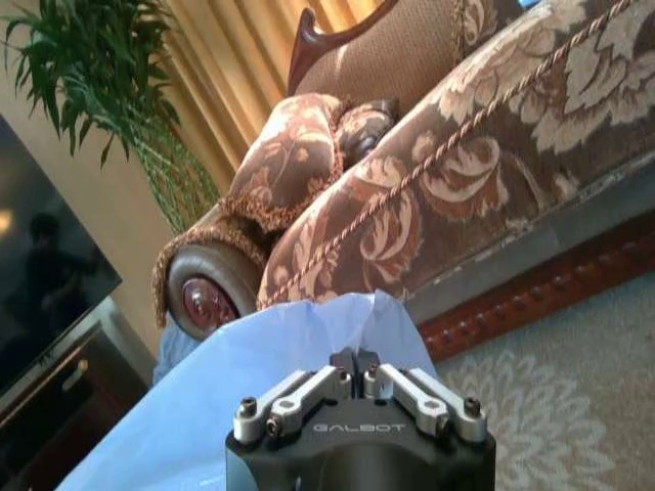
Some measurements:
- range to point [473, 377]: 0.81 m.
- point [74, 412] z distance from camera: 1.74 m.
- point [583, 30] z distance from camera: 0.48 m.
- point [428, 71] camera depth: 1.27 m.
